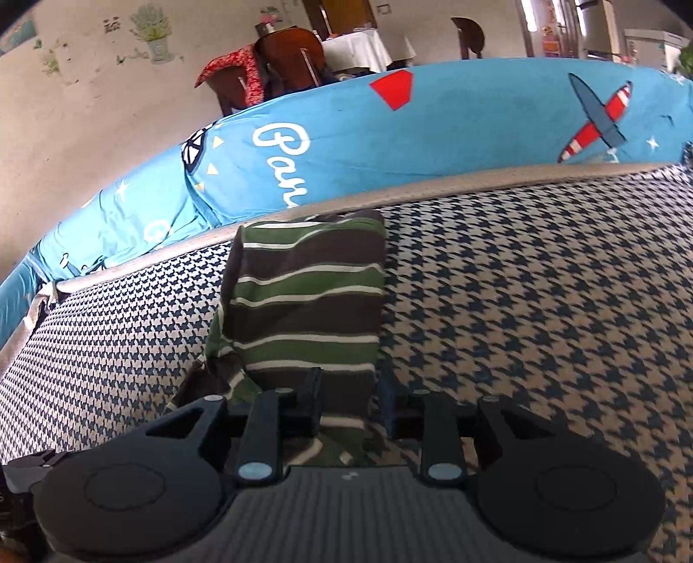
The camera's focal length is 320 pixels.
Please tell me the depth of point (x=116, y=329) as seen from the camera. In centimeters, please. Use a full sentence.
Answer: Along the camera's viewing axis, point (x=116, y=329) is 41.2 cm out.
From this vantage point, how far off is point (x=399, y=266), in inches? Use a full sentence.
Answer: Looking through the camera, point (x=399, y=266) is about 12.3 in away.
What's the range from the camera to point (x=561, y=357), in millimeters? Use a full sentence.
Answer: Point (x=561, y=357) is at a depth of 194 mm.
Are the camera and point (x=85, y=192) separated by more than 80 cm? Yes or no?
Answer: Yes
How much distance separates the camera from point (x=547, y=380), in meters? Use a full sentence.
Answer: The z-distance from the camera to point (x=547, y=380) is 0.188 m.
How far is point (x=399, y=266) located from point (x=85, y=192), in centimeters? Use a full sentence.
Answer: In the real scene, point (x=399, y=266) and point (x=85, y=192) are separated by 157.0 cm, point to point.
